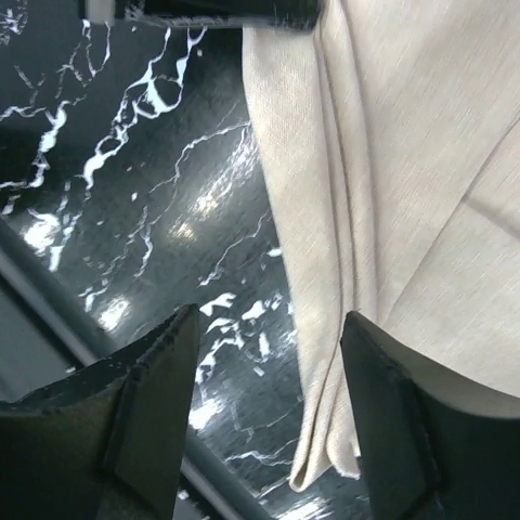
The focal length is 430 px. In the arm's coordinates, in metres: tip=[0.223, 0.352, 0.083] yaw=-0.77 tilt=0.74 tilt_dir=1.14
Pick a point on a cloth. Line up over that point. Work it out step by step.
Cloth: pixel (433, 132)
Going straight down, the gripper lands at: (308, 277)
Offset right in the picture ≈ 0.056 m
Offset up in the picture ≈ 0.070 m
Picture right, in the arm's axes = (cos(yaw), sin(yaw)) = (cos(-0.77), sin(-0.77)) = (0.718, -0.696)
Picture up, in the arm's axes = (-sin(yaw), cos(yaw)) = (0.696, 0.718)
Move = offset right × picture right + offset up × picture up = 0.056 × (0.718, -0.696) + 0.070 × (0.696, 0.718) = (0.089, 0.011) m
Target = tip + move = (0.223, 0.352) + (0.089, 0.011) = (0.312, 0.363) m
Length of the move = √(0.089² + 0.011²) = 0.090 m
Already lined up (within 0.02 m)? 0.090 ≥ 0.02, so no
